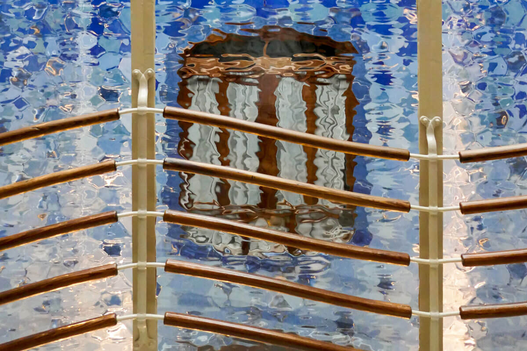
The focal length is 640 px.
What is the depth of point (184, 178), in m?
2.007
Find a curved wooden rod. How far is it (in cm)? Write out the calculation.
Location: (287, 185)
Opposite edges: (165, 162), (409, 208)
Span in the image = sqrt((409 - 165)^2 + (208 - 162)^2) = 248 px
Actual span: about 72.0 cm
Depth = focal length * actual span / span in the image = 640 * 72.0 / 248 = 185.8 cm
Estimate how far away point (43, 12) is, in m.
2.077
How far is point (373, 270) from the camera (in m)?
1.982
